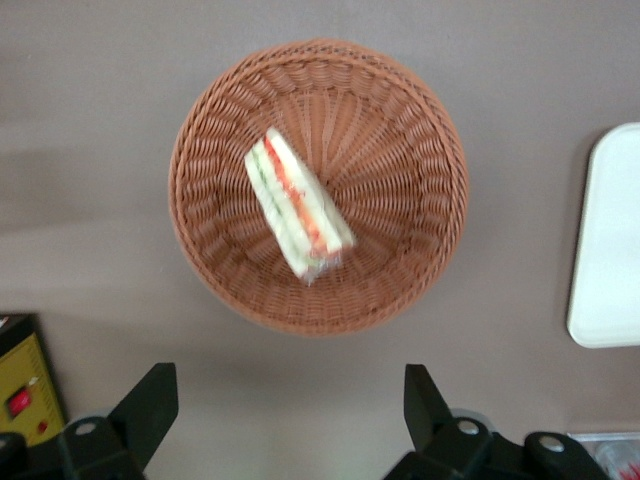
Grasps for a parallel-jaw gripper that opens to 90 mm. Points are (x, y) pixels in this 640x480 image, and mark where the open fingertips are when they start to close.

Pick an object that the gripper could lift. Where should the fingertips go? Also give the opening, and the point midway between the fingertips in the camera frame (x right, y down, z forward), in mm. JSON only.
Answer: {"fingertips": [[262, 248], [349, 204]], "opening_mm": 87, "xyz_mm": [-15, -16, 342]}

